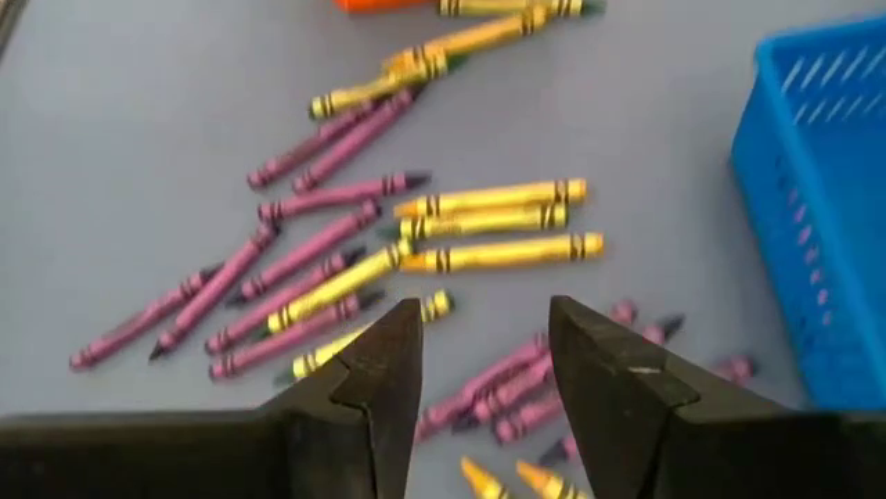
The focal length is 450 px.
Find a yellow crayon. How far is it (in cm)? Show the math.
Location: (555, 191)
Edges: (394, 207), (586, 189)
Apparent size = √((586 - 394)² + (207 - 189)²) = 193 px
Physical size ≈ 9.1 cm
Distance = focal length × physical size / apparent size = 450 × 9.1 / 193 = 21.2 cm
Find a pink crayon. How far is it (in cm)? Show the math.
Location: (236, 268)
Edges: (150, 360), (273, 224)
Apparent size = √((273 - 150)² + (360 - 224)²) = 183 px
Physical size ≈ 9.3 cm
Distance = focal length × physical size / apparent size = 450 × 9.3 / 183 = 22.9 cm
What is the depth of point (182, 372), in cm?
22.5
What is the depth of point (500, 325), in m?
0.203
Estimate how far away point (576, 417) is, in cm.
9.1
